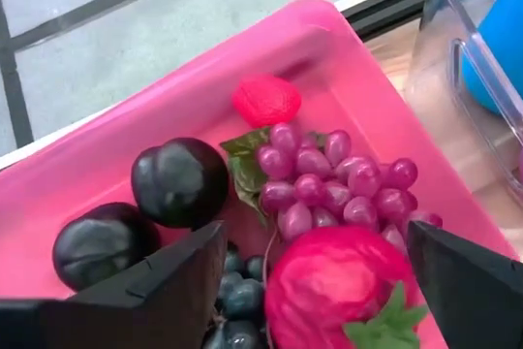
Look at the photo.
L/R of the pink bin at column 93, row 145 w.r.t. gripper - left
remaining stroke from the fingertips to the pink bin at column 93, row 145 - 8.6 cm
